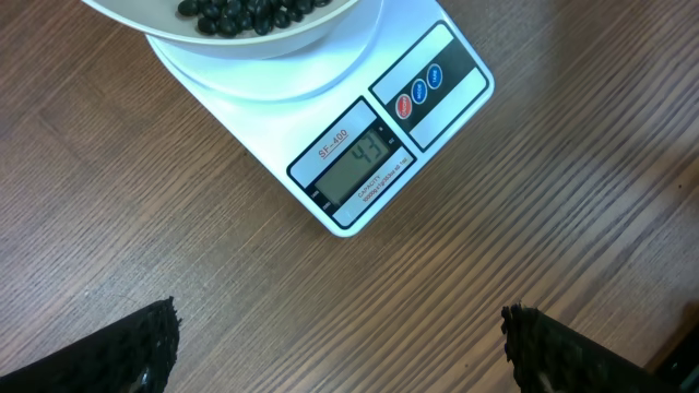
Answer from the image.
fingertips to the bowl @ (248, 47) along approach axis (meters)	0.079
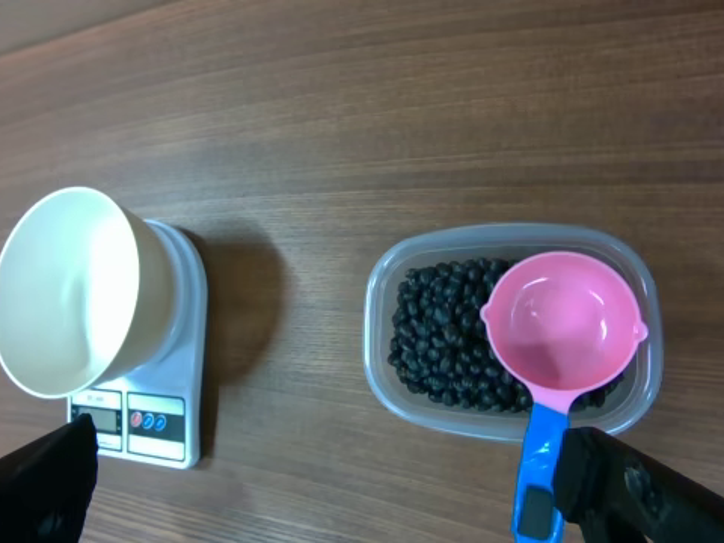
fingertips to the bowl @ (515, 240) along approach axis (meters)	0.196
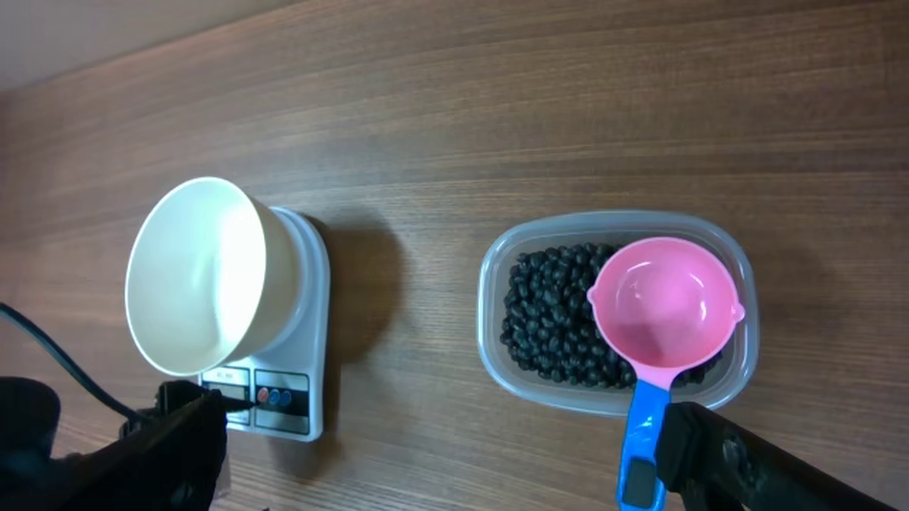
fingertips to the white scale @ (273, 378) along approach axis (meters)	0.272
